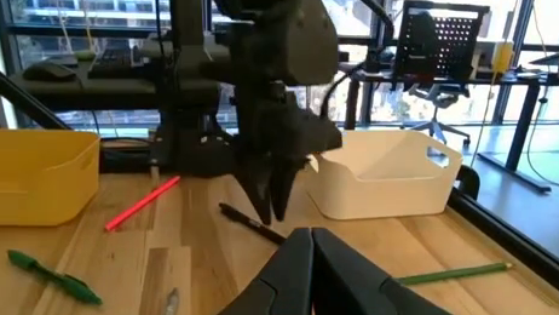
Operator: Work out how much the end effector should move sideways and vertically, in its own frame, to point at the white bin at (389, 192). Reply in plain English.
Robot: The gripper should go 13.1 centimetres right and 13.8 centimetres down.
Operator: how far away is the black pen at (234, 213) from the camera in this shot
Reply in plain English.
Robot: 49.8 centimetres from the camera.
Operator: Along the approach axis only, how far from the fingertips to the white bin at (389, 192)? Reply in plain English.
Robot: The white bin at (389, 192) is 36.4 centimetres ahead.
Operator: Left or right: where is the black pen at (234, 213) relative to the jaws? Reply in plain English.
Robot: Left, no doubt.
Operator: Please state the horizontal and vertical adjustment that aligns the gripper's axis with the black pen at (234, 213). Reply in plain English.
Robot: In the gripper's own frame, pointing the fingers straight at the black pen at (234, 213) calls for a shift of 6.6 centimetres left and 16.4 centimetres down.
